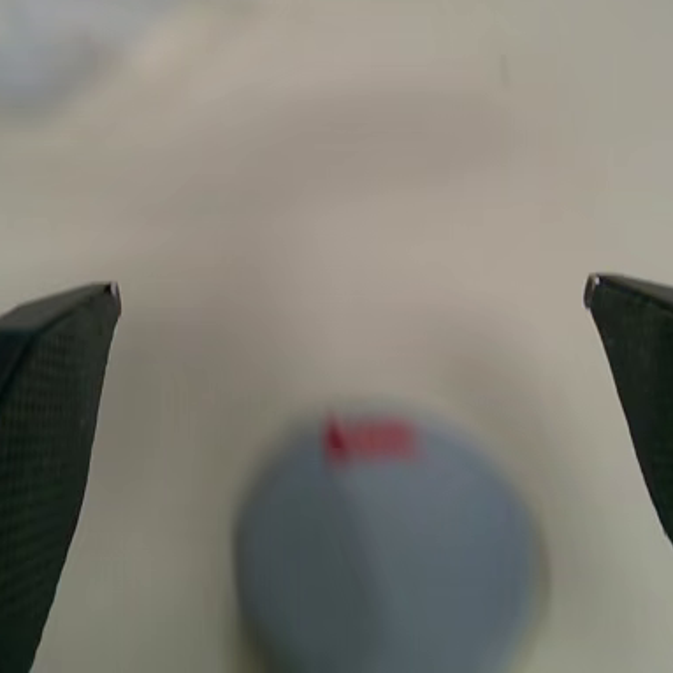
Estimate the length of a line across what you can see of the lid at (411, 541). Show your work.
Physical size ≈ 5.1 cm
Edge pixels: (234, 541), (538, 541)
Apparent size = 538 - 234 = 304 px
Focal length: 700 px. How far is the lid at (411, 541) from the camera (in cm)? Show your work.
Depth = focal length × physical size / apparent size = 700 × 5.1 / 304 = 11.7 cm
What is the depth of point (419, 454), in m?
0.13
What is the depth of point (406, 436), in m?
0.13
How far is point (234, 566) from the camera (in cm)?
10.9
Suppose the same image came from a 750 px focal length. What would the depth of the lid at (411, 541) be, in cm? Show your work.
Depth = focal length × physical size / apparent size = 750 × 5.1 / 304 = 12.6 cm
